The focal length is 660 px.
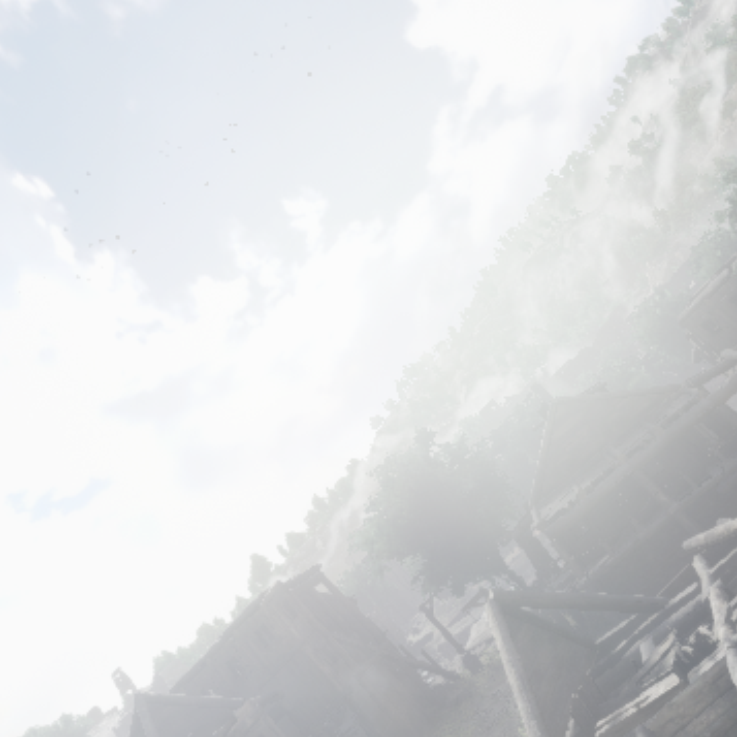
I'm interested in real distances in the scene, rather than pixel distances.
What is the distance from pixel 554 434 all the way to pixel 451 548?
523 inches

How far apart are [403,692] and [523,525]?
10.6m

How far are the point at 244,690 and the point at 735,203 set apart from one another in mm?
33299

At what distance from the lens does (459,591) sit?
41.4m

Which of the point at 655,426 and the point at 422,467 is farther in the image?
the point at 422,467

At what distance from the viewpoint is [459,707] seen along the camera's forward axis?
1383 inches

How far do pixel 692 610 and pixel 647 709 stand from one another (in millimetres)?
4832

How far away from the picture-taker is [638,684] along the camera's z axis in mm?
15201

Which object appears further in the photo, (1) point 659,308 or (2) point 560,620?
(1) point 659,308

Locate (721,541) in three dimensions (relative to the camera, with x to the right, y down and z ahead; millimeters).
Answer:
(9902, 4884, 20538)

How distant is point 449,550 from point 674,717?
97.7ft

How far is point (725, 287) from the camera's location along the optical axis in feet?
120

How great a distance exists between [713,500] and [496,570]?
15640mm

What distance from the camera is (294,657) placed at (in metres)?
32.3

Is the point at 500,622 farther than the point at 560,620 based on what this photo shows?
No

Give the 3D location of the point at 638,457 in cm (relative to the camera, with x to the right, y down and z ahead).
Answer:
(1106, 362, 2942)

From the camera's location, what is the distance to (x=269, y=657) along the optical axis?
3266 centimetres

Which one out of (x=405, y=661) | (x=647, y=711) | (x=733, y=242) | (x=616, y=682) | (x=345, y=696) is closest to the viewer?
(x=647, y=711)

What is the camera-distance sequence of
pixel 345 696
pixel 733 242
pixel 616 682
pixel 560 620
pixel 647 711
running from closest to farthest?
pixel 647 711 → pixel 616 682 → pixel 345 696 → pixel 560 620 → pixel 733 242

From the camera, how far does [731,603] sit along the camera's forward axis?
50.0 feet

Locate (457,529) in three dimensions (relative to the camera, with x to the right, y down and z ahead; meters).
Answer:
(5.29, 10.08, 43.43)

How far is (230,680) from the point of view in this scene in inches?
1307

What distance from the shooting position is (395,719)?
108 feet
